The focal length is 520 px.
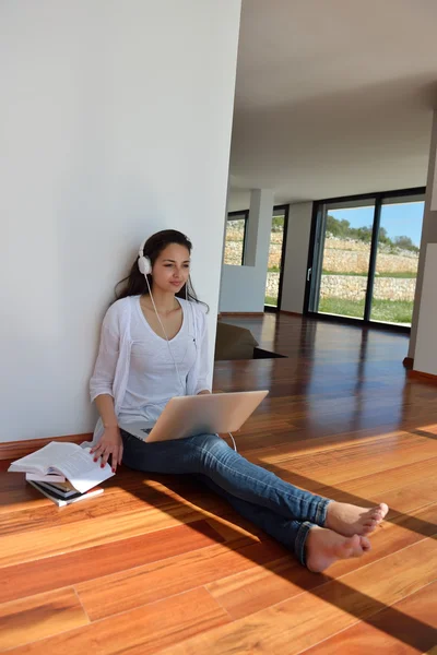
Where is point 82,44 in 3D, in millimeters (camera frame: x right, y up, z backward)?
(-529, 1102, -2029)

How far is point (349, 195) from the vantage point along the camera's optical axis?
10117 mm

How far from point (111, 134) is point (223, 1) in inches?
33.8

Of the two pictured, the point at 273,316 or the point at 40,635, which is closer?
the point at 40,635

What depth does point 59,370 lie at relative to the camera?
7.01ft

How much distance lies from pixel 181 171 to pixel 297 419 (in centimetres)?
149

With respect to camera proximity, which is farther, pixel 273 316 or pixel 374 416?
pixel 273 316

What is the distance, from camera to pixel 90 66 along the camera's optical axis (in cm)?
205

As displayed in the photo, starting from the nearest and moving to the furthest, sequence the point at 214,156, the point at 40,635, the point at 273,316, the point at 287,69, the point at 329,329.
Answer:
the point at 40,635, the point at 214,156, the point at 287,69, the point at 329,329, the point at 273,316

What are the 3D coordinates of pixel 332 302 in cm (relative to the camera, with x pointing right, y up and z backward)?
(229, 49, -1047)

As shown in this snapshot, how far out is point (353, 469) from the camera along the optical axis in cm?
221

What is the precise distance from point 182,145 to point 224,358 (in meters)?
3.40

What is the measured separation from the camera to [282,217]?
39.0 feet

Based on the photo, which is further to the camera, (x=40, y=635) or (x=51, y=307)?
(x=51, y=307)

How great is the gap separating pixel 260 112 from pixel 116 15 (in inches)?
156

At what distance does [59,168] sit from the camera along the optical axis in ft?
6.68

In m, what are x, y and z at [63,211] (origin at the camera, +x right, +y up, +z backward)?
(-0.61, 0.46, -2.06)

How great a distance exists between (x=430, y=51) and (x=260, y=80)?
4.91 feet

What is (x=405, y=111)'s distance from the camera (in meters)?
5.33

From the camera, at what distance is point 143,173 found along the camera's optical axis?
224 centimetres

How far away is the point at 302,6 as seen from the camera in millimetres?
3439

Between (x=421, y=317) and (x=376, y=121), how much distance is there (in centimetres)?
240

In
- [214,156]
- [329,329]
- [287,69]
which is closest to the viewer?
[214,156]
